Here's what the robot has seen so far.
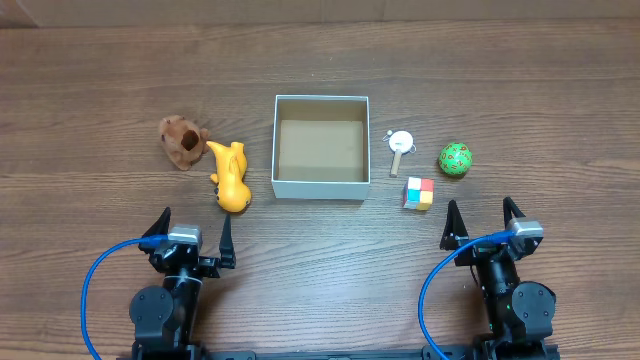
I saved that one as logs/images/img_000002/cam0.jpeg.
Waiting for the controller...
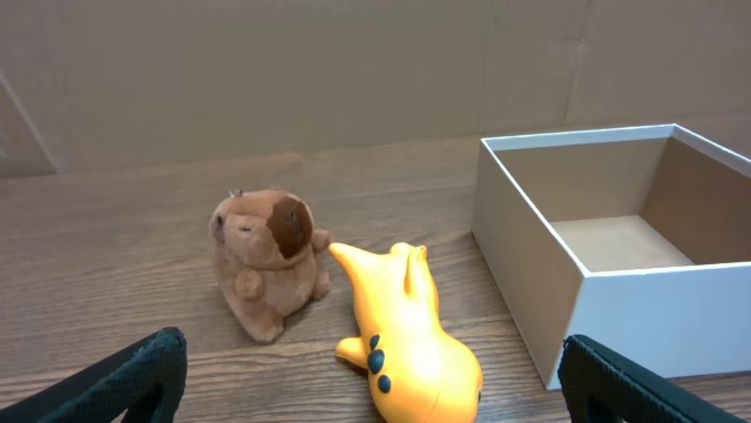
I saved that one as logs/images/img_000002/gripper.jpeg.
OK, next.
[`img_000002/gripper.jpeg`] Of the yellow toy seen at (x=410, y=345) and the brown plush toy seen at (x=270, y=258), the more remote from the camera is the brown plush toy.
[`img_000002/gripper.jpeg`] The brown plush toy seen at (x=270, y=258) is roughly 89 mm across.
